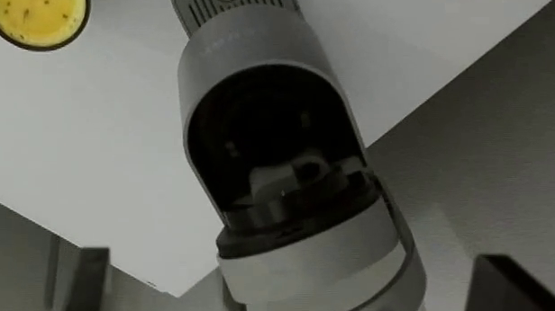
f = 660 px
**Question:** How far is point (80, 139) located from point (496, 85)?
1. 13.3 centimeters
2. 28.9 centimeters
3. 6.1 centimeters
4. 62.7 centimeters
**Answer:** 4

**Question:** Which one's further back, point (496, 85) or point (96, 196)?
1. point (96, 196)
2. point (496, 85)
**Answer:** 2

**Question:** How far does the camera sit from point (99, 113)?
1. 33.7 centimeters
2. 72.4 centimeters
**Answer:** 2

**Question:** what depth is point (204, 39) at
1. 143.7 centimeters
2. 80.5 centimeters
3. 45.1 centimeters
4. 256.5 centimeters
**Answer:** 3

